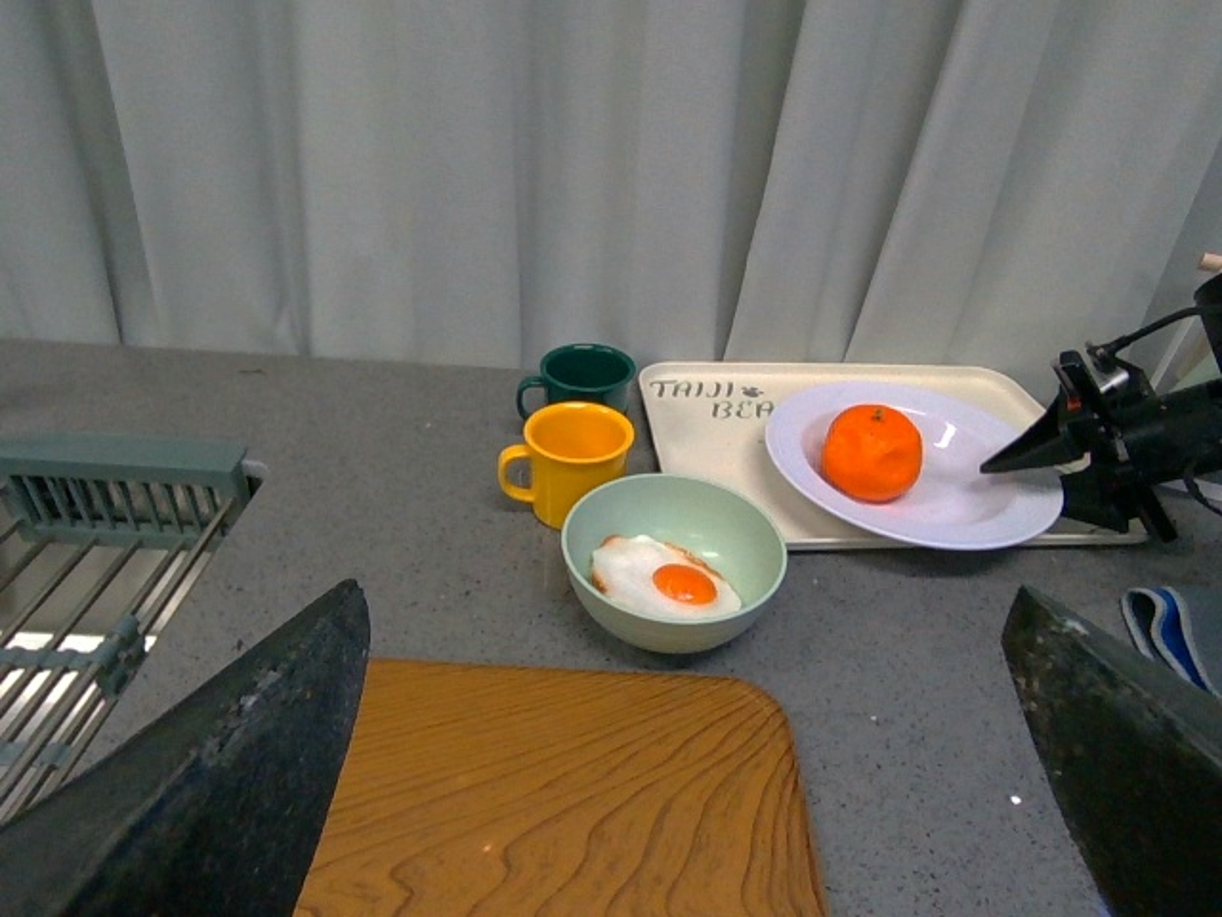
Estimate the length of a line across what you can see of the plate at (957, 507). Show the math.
True span ≈ 22.4 cm
Edge pixels: (768, 420), (1060, 510)
Span in pixels = √((1060 - 768)² + (510 - 420)²) = 306 px
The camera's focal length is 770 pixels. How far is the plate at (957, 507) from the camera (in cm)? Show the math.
Depth = focal length · true span / span in pixels = 770 · 22.4 / 306 = 56.4 cm
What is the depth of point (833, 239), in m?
0.680
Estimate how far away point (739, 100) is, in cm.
61.5
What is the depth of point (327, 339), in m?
0.737
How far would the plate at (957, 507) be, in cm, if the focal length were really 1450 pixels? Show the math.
Depth = focal length · true span / span in pixels = 1450 · 22.4 / 306 = 106.1 cm
